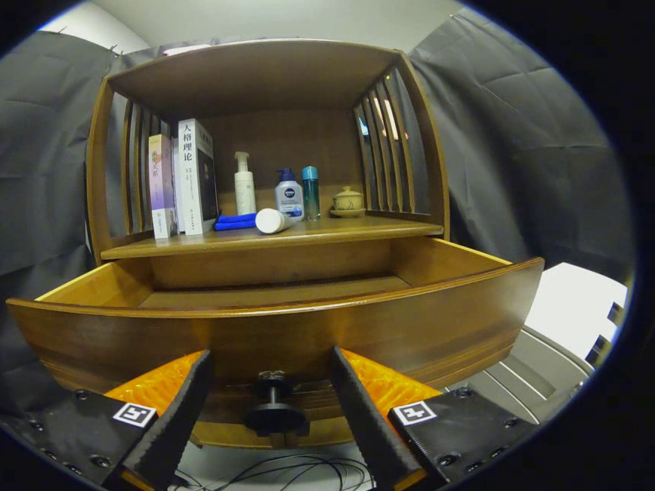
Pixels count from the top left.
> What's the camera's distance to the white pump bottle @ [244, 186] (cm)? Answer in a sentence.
The distance between the lens and the white pump bottle @ [244, 186] is 50.6 centimetres.
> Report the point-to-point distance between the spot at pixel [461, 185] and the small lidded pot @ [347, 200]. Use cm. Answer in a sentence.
Measured point to point, the spot at pixel [461, 185] and the small lidded pot @ [347, 200] are 71.5 centimetres apart.
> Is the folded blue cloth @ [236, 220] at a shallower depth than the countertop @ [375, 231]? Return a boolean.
false
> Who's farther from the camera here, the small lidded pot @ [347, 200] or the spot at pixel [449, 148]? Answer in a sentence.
Given the small lidded pot @ [347, 200] and the spot at pixel [449, 148], the farther one from the lens is the spot at pixel [449, 148].
